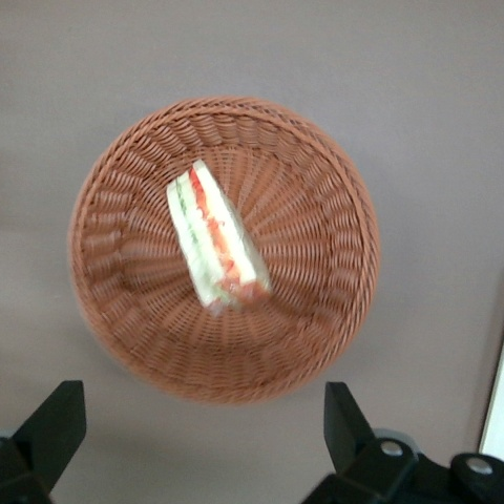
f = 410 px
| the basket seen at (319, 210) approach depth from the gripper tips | 26.7 cm. |
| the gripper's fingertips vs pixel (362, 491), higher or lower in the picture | Higher. |
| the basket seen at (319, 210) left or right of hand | Right. |
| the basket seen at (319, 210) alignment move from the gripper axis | Right: 9.7 cm; up: 5.7 cm. |
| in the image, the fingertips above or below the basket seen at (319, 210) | Below. |
